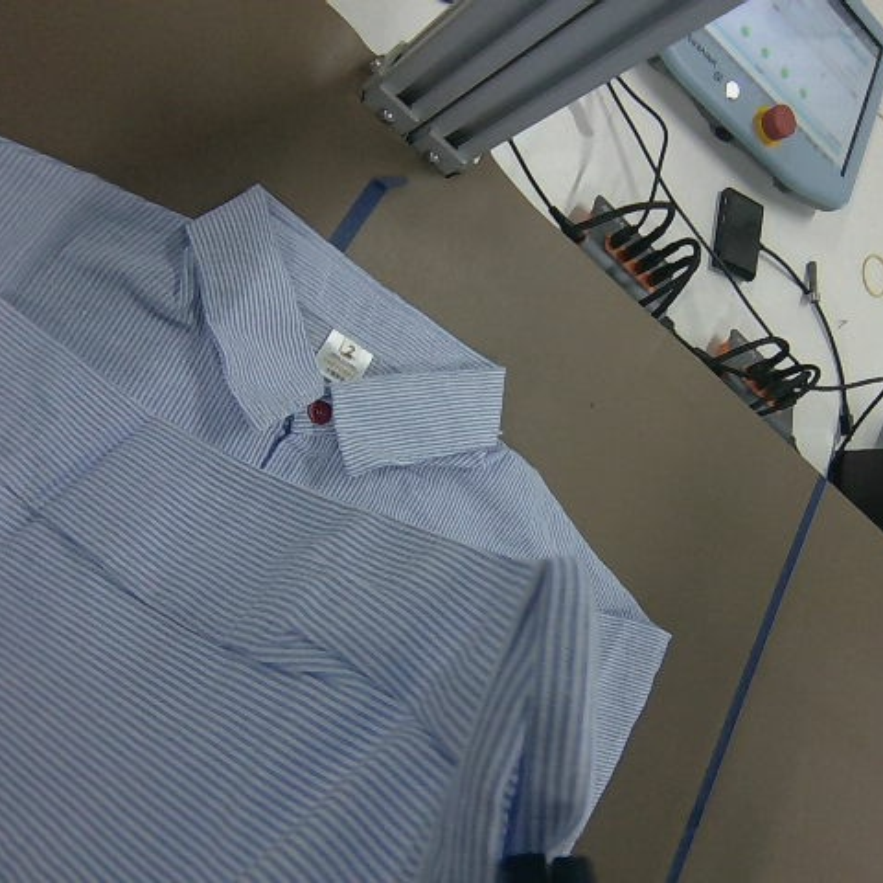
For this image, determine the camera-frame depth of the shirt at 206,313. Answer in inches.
~15.6 inches
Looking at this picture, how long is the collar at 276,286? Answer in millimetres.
~161 millimetres
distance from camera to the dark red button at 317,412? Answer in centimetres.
~43.2 centimetres
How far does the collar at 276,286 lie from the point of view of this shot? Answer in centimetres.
~41.4 centimetres
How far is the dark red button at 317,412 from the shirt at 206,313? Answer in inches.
~2.9 inches
